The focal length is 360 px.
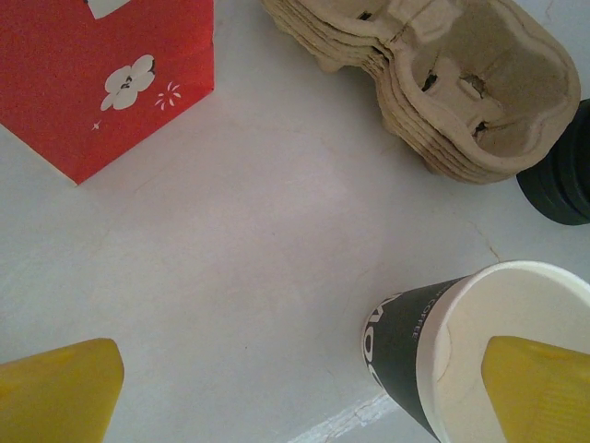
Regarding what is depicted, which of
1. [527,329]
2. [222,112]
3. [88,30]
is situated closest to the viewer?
[88,30]

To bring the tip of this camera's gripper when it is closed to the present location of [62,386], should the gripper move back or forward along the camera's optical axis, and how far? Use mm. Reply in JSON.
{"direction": "back", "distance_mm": 21}

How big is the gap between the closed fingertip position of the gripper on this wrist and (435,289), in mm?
95

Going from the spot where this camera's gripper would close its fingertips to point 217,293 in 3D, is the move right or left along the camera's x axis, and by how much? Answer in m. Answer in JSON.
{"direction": "left", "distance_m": 0.049}

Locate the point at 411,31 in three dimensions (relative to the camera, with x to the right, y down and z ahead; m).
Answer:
(0.066, -0.108, 0.205)

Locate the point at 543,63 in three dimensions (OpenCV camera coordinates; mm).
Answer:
(152, -97, 220)

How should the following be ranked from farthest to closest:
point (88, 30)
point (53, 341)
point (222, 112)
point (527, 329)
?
point (222, 112) → point (53, 341) → point (527, 329) → point (88, 30)

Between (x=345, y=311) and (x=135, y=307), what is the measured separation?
0.419 feet

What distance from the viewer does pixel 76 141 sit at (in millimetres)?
185

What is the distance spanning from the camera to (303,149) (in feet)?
0.823

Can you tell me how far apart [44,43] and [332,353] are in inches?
8.20

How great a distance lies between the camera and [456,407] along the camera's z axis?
21.4 centimetres

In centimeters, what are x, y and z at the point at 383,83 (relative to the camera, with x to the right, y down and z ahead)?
(5.2, -8.1, 21.4)

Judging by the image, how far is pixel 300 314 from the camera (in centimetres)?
22.8

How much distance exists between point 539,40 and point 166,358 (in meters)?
0.293

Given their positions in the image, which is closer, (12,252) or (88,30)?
(88,30)

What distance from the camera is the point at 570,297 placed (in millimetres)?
147

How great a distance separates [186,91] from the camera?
0.226 m

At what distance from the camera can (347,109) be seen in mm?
263

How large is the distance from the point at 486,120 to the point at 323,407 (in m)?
0.217

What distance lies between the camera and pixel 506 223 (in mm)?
267

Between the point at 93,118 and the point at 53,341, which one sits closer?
the point at 93,118

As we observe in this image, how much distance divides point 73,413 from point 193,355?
14.1 cm

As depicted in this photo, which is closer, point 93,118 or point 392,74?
point 93,118

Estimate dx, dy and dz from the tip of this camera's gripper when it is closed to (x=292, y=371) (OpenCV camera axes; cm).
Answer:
(-0.3, 5.7, 12.6)

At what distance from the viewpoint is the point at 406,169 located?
0.858 feet

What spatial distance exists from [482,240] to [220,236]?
0.185 meters
